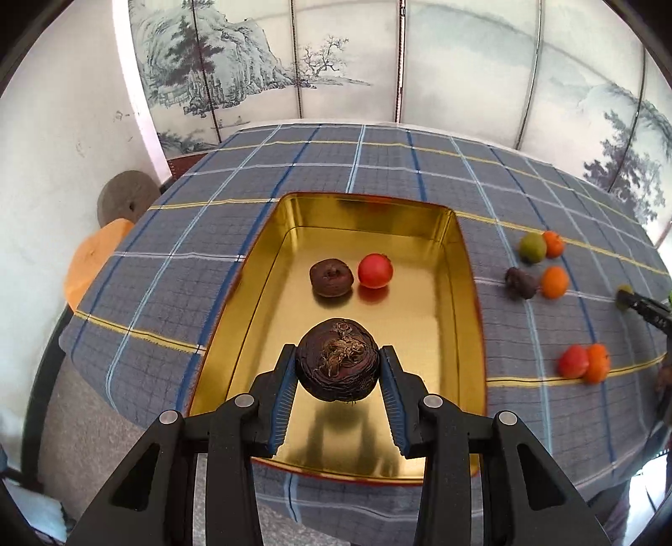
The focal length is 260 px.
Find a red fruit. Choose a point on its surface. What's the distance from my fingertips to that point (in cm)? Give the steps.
Where the fingertips would meet: at (336, 352), depth ≈ 13.1 cm
Red fruit: at (374, 271), depth ≈ 21.5 cm
Ahead = object depth - fingertip depth = 21.5 - 13.1 = 8.4 cm
Right of the fingertips ≈ 3.2 cm
Down from the fingertips ≈ -4.6 cm
Total distance = √(ahead² + right² + down²) = √(8.4² + 3.2² + (-4.6)²) = 10.1 cm
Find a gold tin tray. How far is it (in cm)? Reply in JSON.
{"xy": [428, 315], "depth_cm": 21.7}
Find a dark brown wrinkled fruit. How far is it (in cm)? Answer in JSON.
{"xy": [521, 285], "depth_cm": 20.4}
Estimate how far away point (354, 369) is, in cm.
10.6
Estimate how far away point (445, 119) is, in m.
0.75
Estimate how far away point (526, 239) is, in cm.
24.0
